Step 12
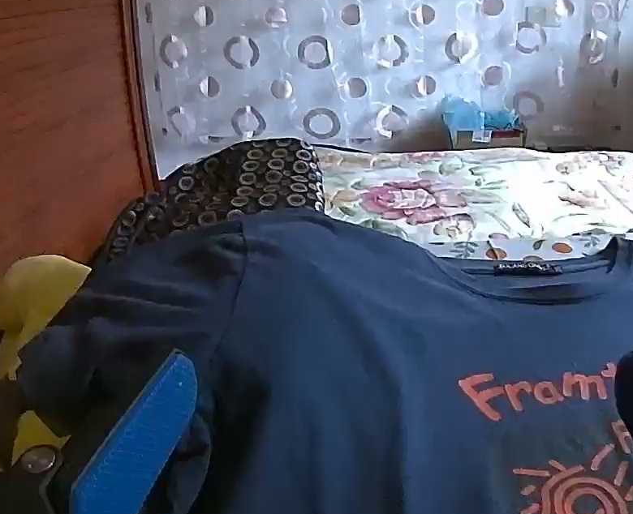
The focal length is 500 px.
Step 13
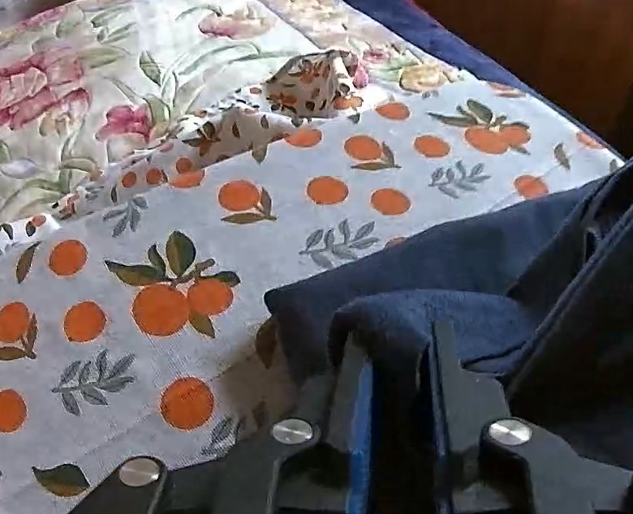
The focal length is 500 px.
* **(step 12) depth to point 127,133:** 1.165m.
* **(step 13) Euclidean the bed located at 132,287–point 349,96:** 0.480m.
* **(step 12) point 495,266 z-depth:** 0.406m.
